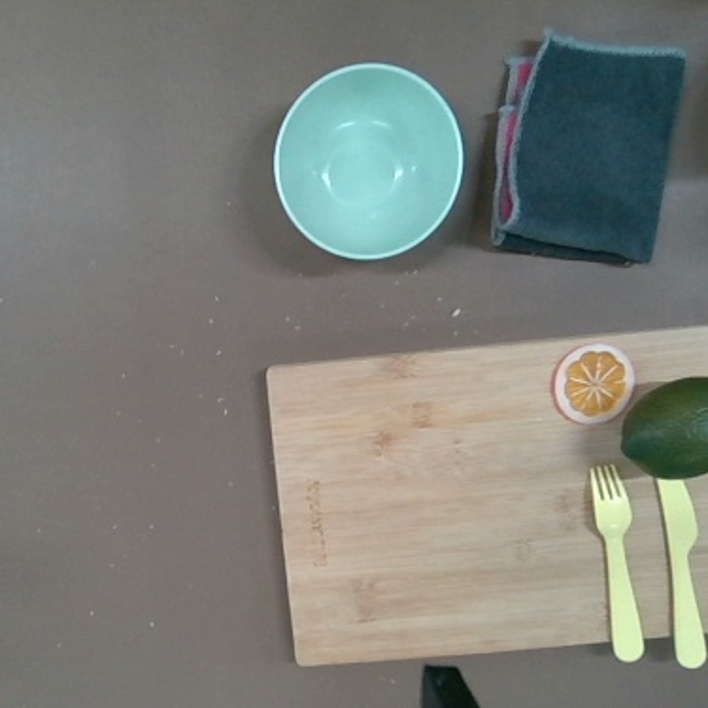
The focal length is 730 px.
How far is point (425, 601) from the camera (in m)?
0.561
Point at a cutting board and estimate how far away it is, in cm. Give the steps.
Location: (435, 503)
Edge pixels: (495, 346), (523, 649)
Size in the image = √((523 − 495)² + (649 − 346)²) = 304 px
Physical size ≈ 23.7 cm
Distance from the camera = focal length × physical size ÷ size in the image = 730 × 23.7 ÷ 304 = 56.9 cm
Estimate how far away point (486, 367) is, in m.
0.525
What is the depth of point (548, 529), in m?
0.546
